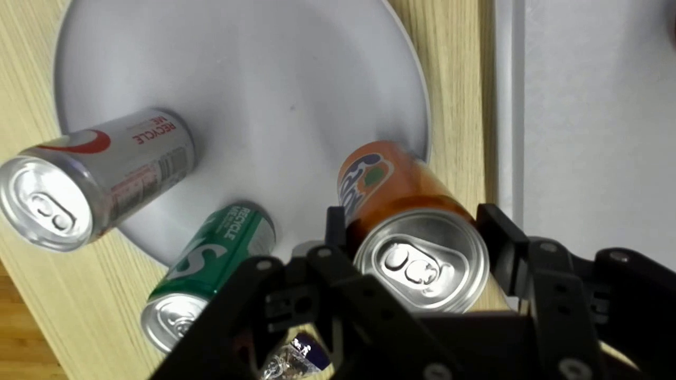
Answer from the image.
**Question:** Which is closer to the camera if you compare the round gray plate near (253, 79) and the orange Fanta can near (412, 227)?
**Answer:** the orange Fanta can

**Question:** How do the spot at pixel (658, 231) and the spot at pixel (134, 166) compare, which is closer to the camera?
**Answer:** the spot at pixel (134, 166)

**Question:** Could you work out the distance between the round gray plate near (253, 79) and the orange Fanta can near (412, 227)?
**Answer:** roughly 17cm

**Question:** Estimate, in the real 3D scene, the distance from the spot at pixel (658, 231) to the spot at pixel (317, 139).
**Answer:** roughly 25cm

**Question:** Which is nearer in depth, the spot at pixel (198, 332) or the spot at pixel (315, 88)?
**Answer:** the spot at pixel (198, 332)

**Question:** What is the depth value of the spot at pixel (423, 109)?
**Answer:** roughly 25cm

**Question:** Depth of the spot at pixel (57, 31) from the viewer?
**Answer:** roughly 25cm

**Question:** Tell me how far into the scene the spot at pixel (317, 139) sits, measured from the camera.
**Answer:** roughly 27cm

